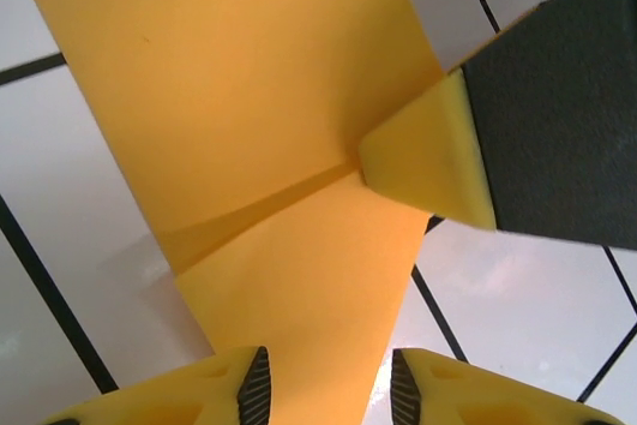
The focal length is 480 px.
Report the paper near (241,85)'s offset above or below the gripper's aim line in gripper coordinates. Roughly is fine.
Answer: 4cm up
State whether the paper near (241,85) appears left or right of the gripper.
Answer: Left
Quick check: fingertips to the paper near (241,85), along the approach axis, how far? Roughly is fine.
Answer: Roughly 8cm
